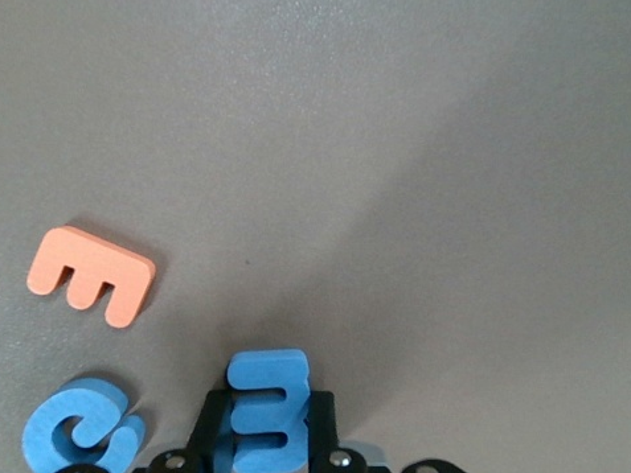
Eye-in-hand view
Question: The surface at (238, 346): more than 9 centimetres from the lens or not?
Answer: yes

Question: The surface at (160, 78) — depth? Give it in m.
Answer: 0.15

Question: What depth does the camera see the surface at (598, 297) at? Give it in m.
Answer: 0.17

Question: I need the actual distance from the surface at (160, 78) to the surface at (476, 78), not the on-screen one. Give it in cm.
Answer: 9

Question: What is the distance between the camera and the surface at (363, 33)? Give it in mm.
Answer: 151

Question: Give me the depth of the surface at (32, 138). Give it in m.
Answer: 0.14

